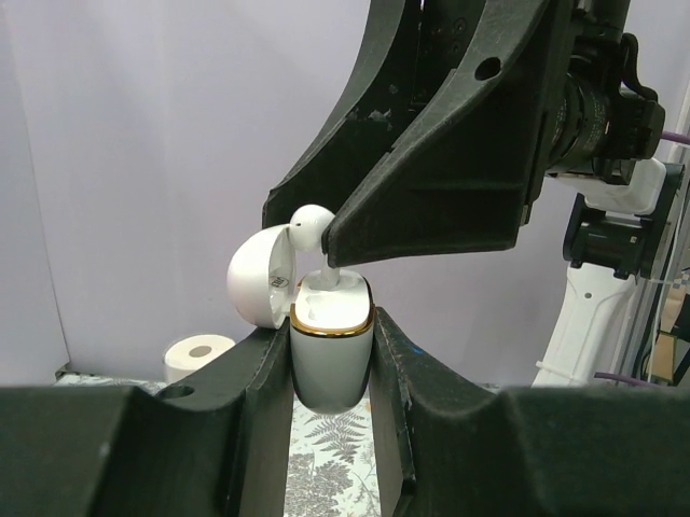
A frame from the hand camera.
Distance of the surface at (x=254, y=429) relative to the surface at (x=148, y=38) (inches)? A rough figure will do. 29 in.
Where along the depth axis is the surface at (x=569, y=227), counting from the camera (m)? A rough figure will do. 0.49 m.
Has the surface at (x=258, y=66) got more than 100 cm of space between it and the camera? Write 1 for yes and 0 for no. 0
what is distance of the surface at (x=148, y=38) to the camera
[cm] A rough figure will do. 64 cm.
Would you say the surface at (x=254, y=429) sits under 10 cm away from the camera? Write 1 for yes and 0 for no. 1
